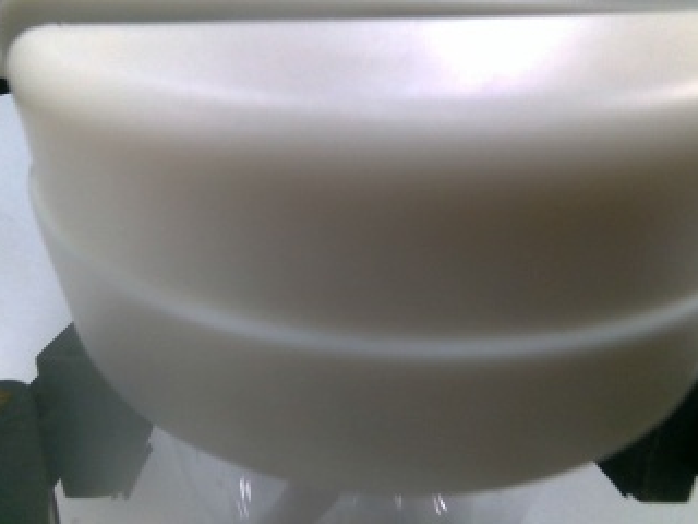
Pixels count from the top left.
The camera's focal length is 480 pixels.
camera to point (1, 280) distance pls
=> about 0.184 m
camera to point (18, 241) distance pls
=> about 0.206 m
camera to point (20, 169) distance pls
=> about 0.257 m
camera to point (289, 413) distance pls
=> about 0.054 m
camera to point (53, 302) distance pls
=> about 0.177 m
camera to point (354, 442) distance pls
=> about 0.054 m
